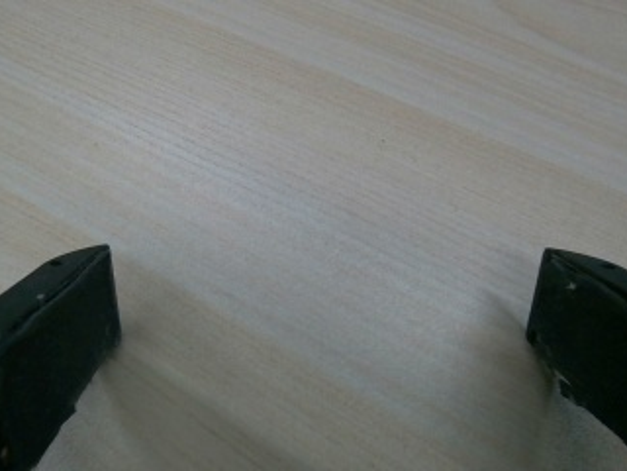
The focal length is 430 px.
How much farther from the viewer is the spot at <222, 277> than the spot at <77, 256>? Roughly is fine.
=> 3 cm
How far is the spot at <545, 452> located from the spot at <273, 295>? Roughly is fine.
=> 7 cm
Judging from the image, how far is the spot at <30, 95> from the spot at <222, 277>? Roughly is fine.
=> 9 cm
Next, the distance between the spot at <565, 193> and the spot at <77, 256>. Roughly is fine.
=> 12 cm
Is the spot at <30, 95> nearer to the point the photo was taken from than the spot at <545, 452>? (Y/N)
=> N
distance from camera to the spot at <565, 193>? Roughly is fine.
=> 12 cm
is the spot at <273, 295> nearer to camera compared to the spot at <69, 59>
(Y/N)
=> Y
